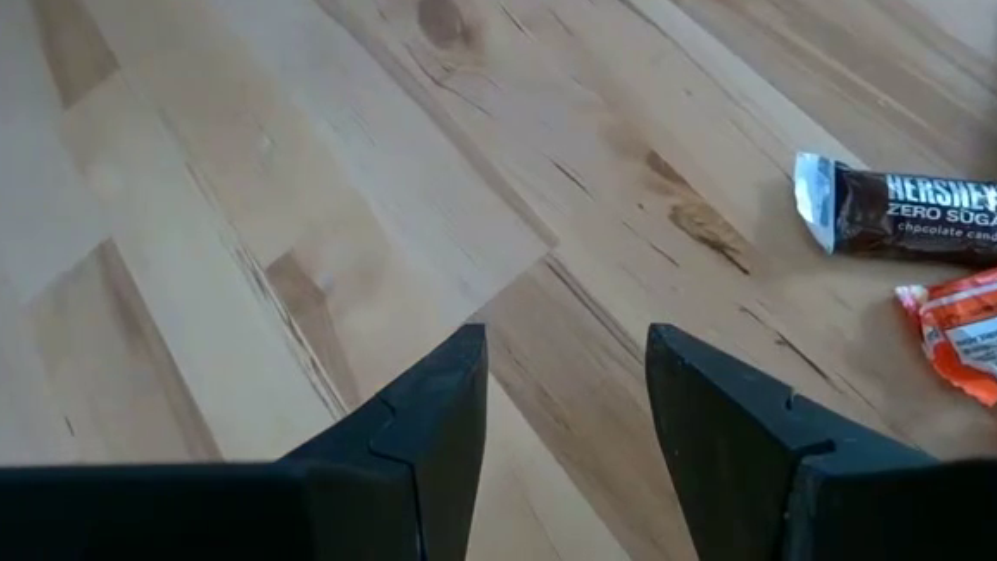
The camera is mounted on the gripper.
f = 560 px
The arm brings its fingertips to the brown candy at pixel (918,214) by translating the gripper 10.0 cm right, 1.0 cm up and 5.4 cm forward.
